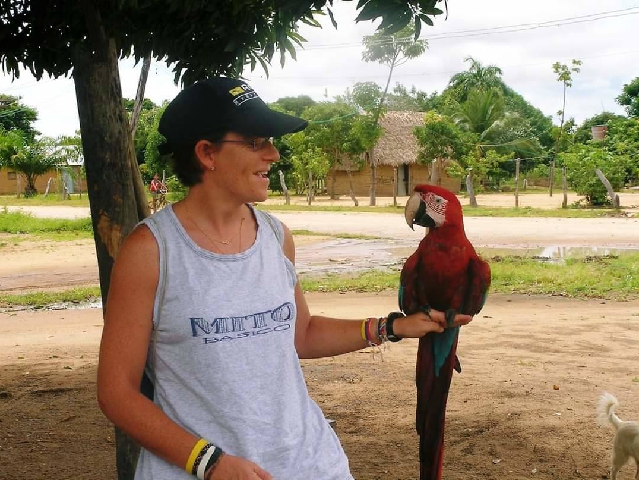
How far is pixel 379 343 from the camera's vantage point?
175 centimetres

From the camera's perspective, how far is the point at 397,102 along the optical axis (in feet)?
121

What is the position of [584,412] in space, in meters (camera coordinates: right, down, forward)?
(1.64, 1.07, 4.29)

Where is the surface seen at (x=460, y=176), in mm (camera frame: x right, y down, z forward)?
(4472, -1996, 21875)

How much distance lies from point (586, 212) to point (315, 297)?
13985 millimetres

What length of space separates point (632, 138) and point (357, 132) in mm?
8597

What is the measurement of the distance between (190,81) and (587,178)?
21.3 meters

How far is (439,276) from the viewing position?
1667mm

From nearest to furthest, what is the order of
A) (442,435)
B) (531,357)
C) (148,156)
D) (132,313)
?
(132,313) → (442,435) → (531,357) → (148,156)

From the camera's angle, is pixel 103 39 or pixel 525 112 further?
pixel 525 112

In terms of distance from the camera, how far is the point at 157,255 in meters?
1.42

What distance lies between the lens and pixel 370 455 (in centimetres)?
385

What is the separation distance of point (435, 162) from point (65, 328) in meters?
13.2

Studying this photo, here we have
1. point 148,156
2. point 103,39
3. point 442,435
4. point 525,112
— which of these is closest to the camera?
point 442,435

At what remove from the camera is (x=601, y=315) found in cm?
729

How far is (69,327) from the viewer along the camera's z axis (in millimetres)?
7258

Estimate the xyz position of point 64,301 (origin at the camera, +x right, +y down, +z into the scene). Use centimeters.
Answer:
(-324, 78, 877)

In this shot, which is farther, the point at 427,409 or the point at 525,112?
the point at 525,112

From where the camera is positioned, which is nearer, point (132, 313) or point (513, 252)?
point (132, 313)

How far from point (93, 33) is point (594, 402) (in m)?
3.70

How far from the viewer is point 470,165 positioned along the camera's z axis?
2089cm

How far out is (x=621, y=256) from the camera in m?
11.3

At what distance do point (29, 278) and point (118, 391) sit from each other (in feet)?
34.0
